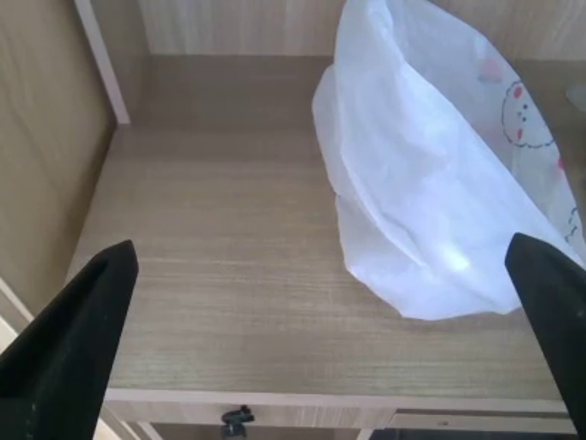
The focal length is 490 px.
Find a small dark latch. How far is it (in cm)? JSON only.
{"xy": [239, 415], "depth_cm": 45.3}
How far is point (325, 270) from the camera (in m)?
0.47
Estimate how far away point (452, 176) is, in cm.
38.8
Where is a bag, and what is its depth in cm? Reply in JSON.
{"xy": [446, 174], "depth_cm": 38.8}
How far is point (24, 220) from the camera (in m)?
0.45
